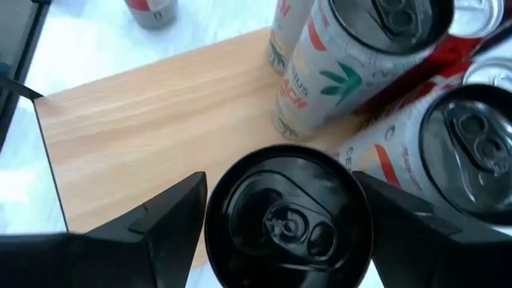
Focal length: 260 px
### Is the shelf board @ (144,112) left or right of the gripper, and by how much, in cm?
Left by 11.4 cm

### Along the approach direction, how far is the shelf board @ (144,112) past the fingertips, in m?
About 0.146 m

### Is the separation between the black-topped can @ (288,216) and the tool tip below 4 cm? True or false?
True

